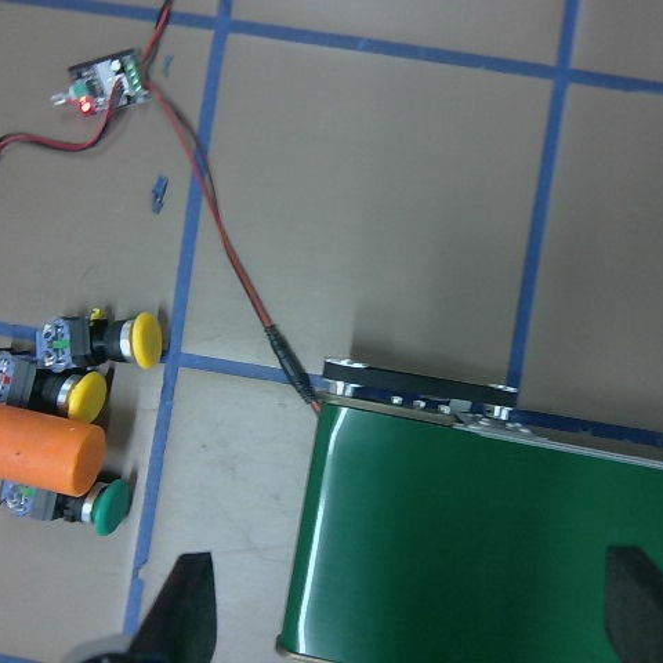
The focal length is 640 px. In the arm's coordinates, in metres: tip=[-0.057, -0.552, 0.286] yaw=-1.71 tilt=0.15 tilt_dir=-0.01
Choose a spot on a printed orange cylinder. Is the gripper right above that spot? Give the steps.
Printed orange cylinder: pixel (8, 442)
Where the gripper would land: (387, 445)
Offset right in the image ≈ -0.232 m
Offset up in the image ≈ 0.005 m
Image right, in the arm's axes = (cos(yaw), sin(yaw)) = (cos(-1.71), sin(-1.71)) = (-0.139, -0.990)
Image up, in the arm's axes = (-sin(yaw), cos(yaw)) = (0.990, -0.139)
Move = offset right × image right + offset up × image up = -0.232 × (-0.139, -0.990) + 0.005 × (0.990, -0.139) = (0.037, 0.229) m
Target = tip + move = (-0.057, -0.552) + (0.037, 0.229) = (-0.020, -0.323) m
Distance to move = √(0.037² + 0.229²) = 0.232 m
Lined up (within 0.02 m)? 0.232 ≥ 0.02, so no
